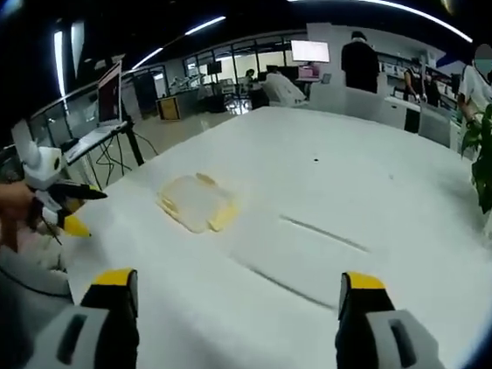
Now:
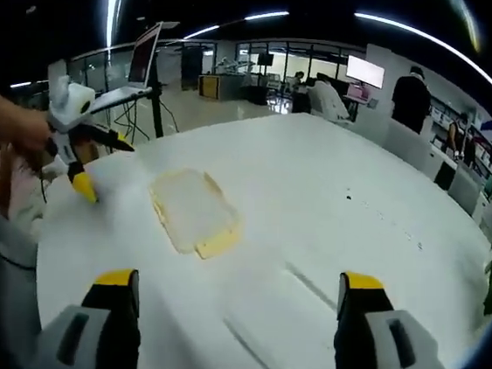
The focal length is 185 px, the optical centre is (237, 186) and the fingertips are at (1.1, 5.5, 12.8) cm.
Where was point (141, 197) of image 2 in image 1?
[151, 207]
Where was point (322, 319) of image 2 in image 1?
[323, 245]
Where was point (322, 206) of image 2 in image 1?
[299, 171]
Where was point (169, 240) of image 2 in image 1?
[185, 227]
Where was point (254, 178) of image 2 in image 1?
[238, 166]
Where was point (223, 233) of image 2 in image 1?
[225, 209]
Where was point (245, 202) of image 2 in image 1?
[236, 184]
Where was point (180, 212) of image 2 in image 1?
[187, 206]
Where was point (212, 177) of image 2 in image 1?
[204, 173]
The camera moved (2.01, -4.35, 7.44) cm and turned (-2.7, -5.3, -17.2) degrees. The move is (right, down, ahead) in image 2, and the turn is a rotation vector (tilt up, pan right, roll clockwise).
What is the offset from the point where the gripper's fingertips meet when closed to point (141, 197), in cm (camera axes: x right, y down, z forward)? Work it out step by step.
In image 1: (151, 207)
Lens distortion: large, but it has little effect on this depth
Corrected for the turn = (151, 207) rotated by (2.7, 5.3, 17.2) degrees = (170, 175)
Parallax in x = 170 - 141 = 29 px
Pixels from centre = 170 - 237 = -67 px
Depth = (focal length * move right - pixels from centre * move ahead) / parallax = (185 * 2.01 - (-67) * 7.44) / 29 = (371.85 - (-498.48)) / 29 = 870.33 / 29 = 30.0 cm
Right of the camera ≈ -17.3 cm
Down from the camera ≈ 2.0 cm
Offset = (right, down, depth) - fingertips = (-17.3, 2.0, 30.0) - (1.1, 5.5, 12.8) = (-18.4, -3.5, 17.2) cm
Between the fingers? no
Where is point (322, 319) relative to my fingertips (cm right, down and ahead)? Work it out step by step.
In image 1: (323, 245)
Lens distortion: too large to triangulate
Estimated depth ≈ 15.5 cm
Right of the camera ≈ 9.9 cm
Down from the camera ≈ 15.4 cm
Offset = (right, down, depth) - fingertips = (9.9, 15.4, 15.5) - (1.1, 5.5, 12.8) = (8.8, 9.9, 2.7) cm
Between the fingers? no
